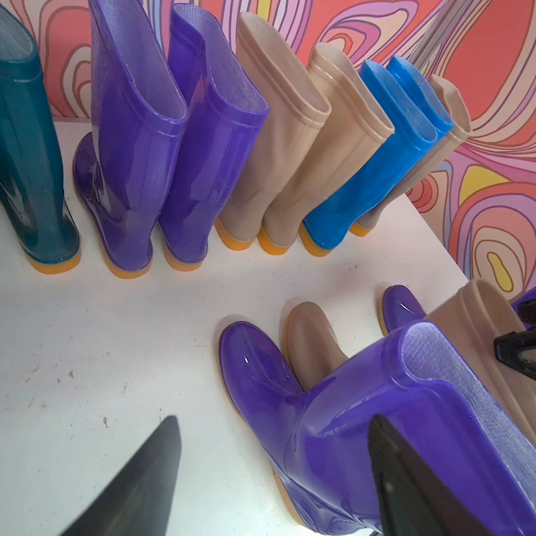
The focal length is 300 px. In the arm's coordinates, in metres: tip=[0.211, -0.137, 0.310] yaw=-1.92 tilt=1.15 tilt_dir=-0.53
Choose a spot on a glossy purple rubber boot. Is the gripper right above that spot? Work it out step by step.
Glossy purple rubber boot: at (136, 101)
Going straight down, the gripper lands at: (165, 482)
Offset right in the picture ≈ -0.090 m
Offset up in the picture ≈ 0.191 m
Picture right, in the arm's axes = (cos(yaw), sin(yaw)) = (cos(-1.92), sin(-1.92)) = (-0.342, -0.940)
Picture up, in the arm's axes = (-sin(yaw), cos(yaw)) = (0.940, -0.342)
Move = offset right × picture right + offset up × picture up = -0.090 × (-0.342, -0.940) + 0.191 × (0.940, -0.342) = (0.210, 0.019) m
Target = tip + move = (0.211, -0.137) + (0.210, 0.019) = (0.421, -0.118) m
Distance to move = √(0.210² + 0.019²) = 0.211 m
Lined up (within 0.02 m)? 0.211 ≥ 0.02, so no
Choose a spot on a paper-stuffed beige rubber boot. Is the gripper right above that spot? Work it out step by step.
Paper-stuffed beige rubber boot: at (300, 108)
Going straight down, the gripper lands at: (165, 482)
Offset right in the picture ≈ 0.042 m
Offset up in the picture ≈ 0.281 m
Picture right, in the arm's axes = (cos(yaw), sin(yaw)) = (cos(-1.92), sin(-1.92)) = (-0.342, -0.940)
Picture up, in the arm's axes = (-sin(yaw), cos(yaw)) = (0.940, -0.342)
Move = offset right × picture right + offset up × picture up = 0.042 × (-0.342, -0.940) + 0.281 × (0.940, -0.342) = (0.250, -0.136) m
Target = tip + move = (0.211, -0.137) + (0.250, -0.136) = (0.461, -0.273) m
Distance to move = √(0.250² + (-0.136)²) = 0.285 m
Lined up (within 0.02 m)? 0.285 ≥ 0.02, so no
